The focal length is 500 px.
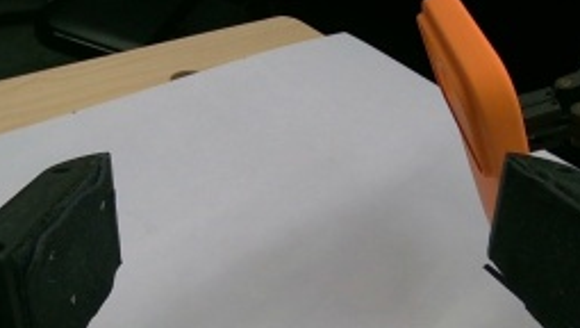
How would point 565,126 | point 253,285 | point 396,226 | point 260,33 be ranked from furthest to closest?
point 260,33 > point 396,226 > point 253,285 > point 565,126

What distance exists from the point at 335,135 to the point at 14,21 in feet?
5.350

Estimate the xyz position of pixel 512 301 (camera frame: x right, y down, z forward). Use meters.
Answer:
(0.168, 0.104, 0.372)

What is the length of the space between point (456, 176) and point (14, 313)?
459 millimetres

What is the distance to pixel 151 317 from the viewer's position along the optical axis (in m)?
0.290

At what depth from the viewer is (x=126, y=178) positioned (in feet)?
1.224

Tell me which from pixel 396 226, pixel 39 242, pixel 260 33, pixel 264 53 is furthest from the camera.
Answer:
pixel 260 33

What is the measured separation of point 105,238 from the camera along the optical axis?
0.094m

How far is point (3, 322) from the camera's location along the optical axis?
0.218ft

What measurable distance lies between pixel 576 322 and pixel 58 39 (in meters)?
1.045

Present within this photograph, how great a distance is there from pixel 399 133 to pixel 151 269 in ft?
0.987

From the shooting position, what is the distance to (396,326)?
1.079 ft

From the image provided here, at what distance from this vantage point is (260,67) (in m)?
0.546

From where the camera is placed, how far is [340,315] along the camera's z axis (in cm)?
32.5

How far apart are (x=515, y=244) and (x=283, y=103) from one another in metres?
0.416

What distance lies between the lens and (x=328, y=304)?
0.329 metres

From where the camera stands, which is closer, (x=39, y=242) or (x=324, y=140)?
(x=39, y=242)

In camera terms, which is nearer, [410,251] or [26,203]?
[26,203]

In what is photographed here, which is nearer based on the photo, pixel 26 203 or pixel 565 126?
pixel 26 203

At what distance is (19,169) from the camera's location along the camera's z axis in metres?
0.353

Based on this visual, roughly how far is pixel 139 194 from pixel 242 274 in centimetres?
10.0

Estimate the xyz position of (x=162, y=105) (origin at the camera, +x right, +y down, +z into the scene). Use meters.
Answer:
(-0.117, -0.053, 0.453)

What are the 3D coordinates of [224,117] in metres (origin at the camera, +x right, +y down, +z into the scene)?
(-0.061, -0.043, 0.461)
